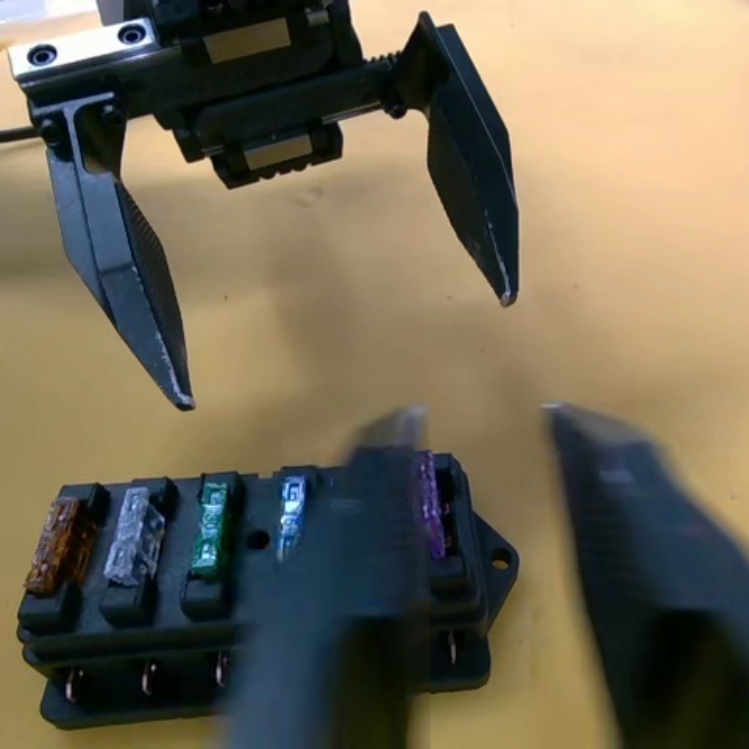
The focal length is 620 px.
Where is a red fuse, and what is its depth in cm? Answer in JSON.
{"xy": [64, 545], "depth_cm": 11.5}
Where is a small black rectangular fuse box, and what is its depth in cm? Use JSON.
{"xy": [147, 651], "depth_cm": 11.6}
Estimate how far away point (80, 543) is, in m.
0.119
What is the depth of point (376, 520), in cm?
7.3
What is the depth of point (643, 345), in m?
0.193
